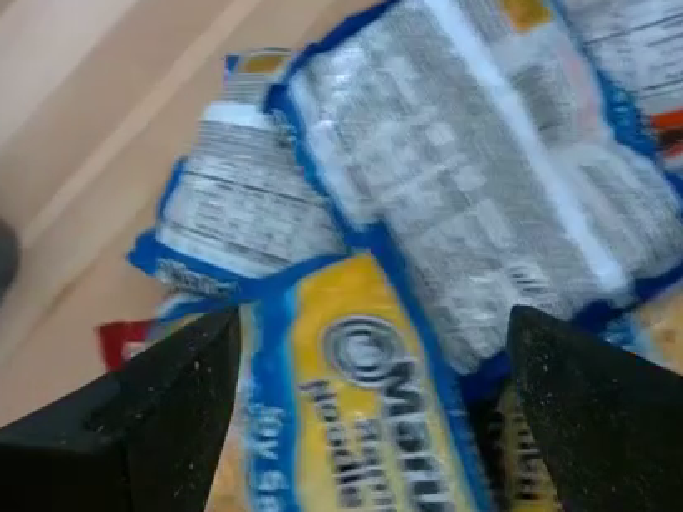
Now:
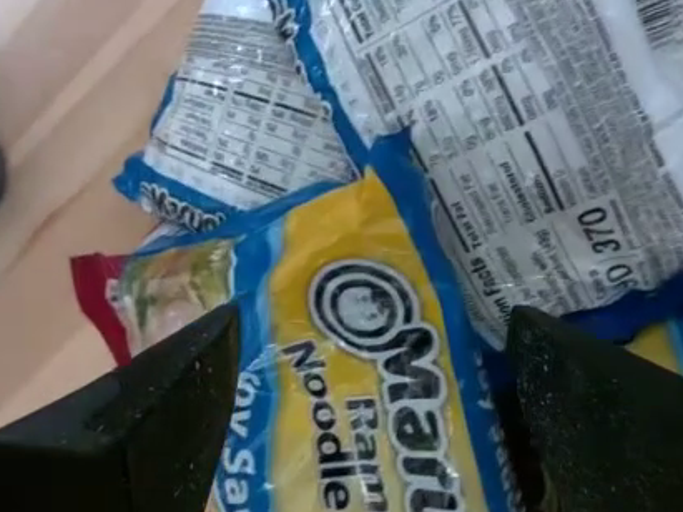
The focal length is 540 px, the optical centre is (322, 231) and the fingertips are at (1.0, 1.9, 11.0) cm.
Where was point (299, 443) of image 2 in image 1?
[319, 460]
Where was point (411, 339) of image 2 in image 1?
[402, 370]
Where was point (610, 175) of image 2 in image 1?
[529, 242]
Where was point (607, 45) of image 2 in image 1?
[520, 152]
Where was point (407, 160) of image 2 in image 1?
[389, 239]
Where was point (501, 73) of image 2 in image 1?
[450, 175]
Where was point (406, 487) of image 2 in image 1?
[406, 481]
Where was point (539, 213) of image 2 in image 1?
[483, 271]
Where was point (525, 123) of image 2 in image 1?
[470, 209]
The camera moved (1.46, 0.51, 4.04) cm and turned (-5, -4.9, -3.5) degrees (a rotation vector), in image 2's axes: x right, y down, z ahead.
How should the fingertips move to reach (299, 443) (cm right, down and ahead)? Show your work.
In image 1: (319, 460)
Lens distortion: small
Without the rotation = (319, 460) rotated by (5, 4.9, 3.5) degrees = (352, 407)
Parallax in x = 352 - 299 = 53 px
Pixels from centre = 352 - 322 = 30 px
Depth = (focal length · move right - pixels from centre · move ahead) / parallax = (540 · 1.46 - 30 · 4.04) / 53 = (788.4 - 121.2) / 53 = 667.2 / 53 = 12.6 cm
Right of the camera = (x - centre x) · depth / focal length = (299 - 322) · 12.6 / 540 = -0.5 cm
Down from the camera = (y - centre y) · depth / focal length = (443 - 231) · 12.6 / 540 = 4.9 cm
Offset = (right, down, depth) - fingertips = (-0.5, 4.9, 12.6) - (1.0, 1.9, 11.0) = (-1.5, 3.0, 1.6) cm
Between the fingers? no
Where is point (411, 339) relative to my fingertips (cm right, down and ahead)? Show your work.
In image 1: (402, 370)
Lens distortion: small
Without the rotation = (402, 370) rotated by (5, 4.9, 3.5) degrees = (441, 328)
Parallax in x = 441 - 411 = 30 px
Pixels from centre = 441 - 322 = 119 px
Depth = (focal length · move right - pixels from centre · move ahead) / parallax = (540 · 1.46 - 119 · 4.04) / 30 = (788.4 - 480.76) / 30 = 307.64 / 30 = 10.3 cm
Right of the camera = (x - centre x) · depth / focal length = (411 - 322) · 10.3 / 540 = 1.7 cm
Down from the camera = (y - centre y) · depth / focal length = (339 - 231) · 10.3 / 540 = 2.1 cm
Offset = (right, down, depth) - fingertips = (1.7, 2.1, 10.3) - (1.0, 1.9, 11.0) = (0.7, 0.2, -0.7) cm
Between the fingers? yes
